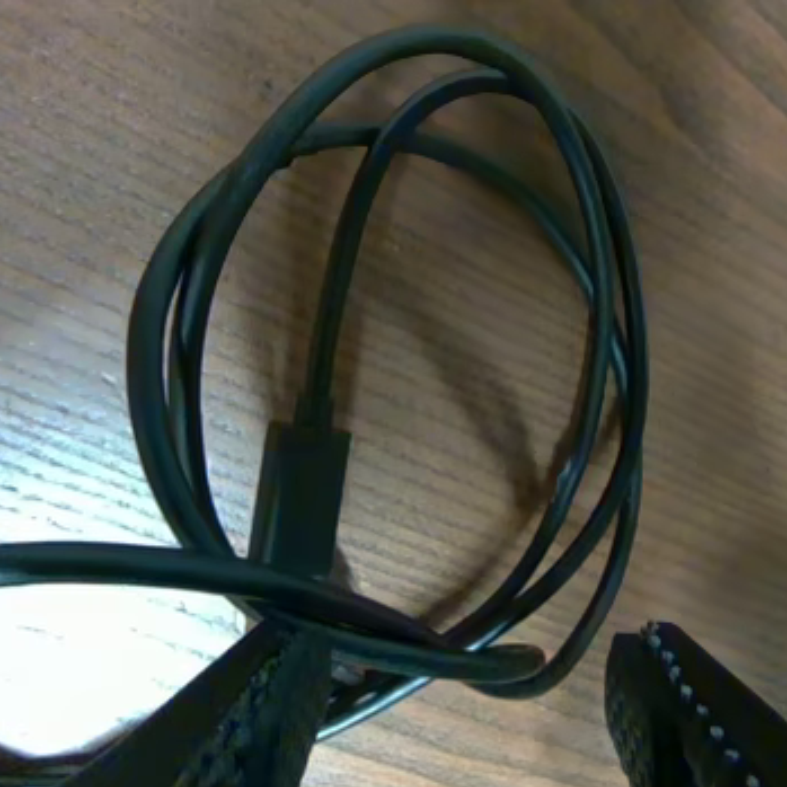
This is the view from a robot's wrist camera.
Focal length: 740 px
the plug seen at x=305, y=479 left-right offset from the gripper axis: 3.2 centimetres to the left.
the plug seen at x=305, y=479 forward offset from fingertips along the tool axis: 5.6 centimetres.
